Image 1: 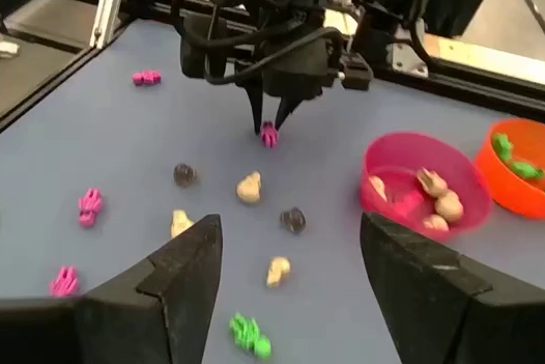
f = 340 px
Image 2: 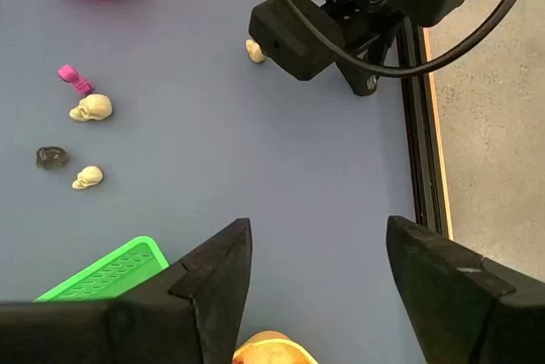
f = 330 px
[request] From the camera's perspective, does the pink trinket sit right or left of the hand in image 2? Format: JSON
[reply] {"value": "left"}
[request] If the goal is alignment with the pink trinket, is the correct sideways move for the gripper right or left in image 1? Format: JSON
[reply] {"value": "left"}
